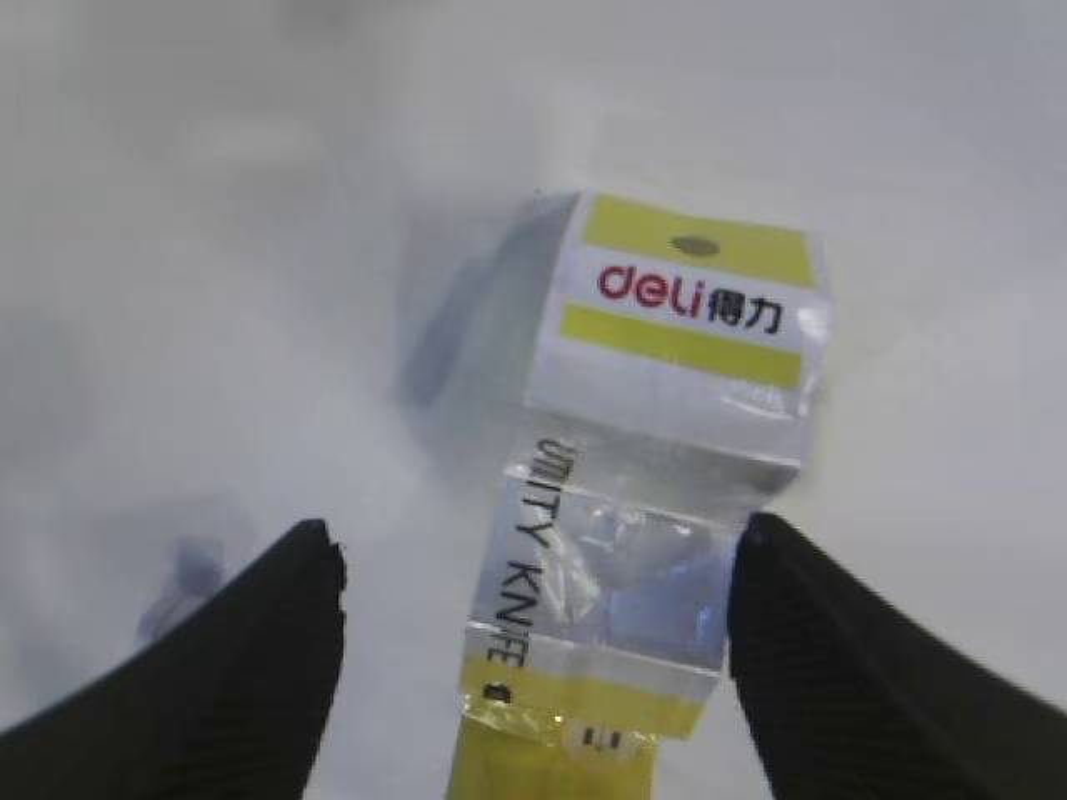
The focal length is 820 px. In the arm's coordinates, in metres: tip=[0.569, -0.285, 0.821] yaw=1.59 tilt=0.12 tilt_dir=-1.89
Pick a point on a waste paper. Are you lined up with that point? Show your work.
Waste paper: at (642, 484)
Where the gripper would land: (530, 531)
Gap right in the picture ≈ 0.016 m
Gap up in the picture ≈ 0.009 m
Picture right, in the arm's axes = (cos(yaw), sin(yaw)) = (cos(1.59), sin(1.59)) = (-0.019, 1.000)
Picture up, in the arm's axes = (-sin(yaw), cos(yaw)) = (-1.000, -0.019)
Move = gap right · picture right + gap up · picture up = 0.016 · (-0.019, 1.000) + 0.009 · (-1.000, -0.019) = (-0.009, 0.016) m
Target = tip + move = (0.569, -0.285) + (-0.009, 0.016) = (0.560, -0.269) m
Length of the move = √((-0.009)² + 0.016²) = 0.018 m
Lined up (within 0.02 m)? 0.018 < 0.02, so yes
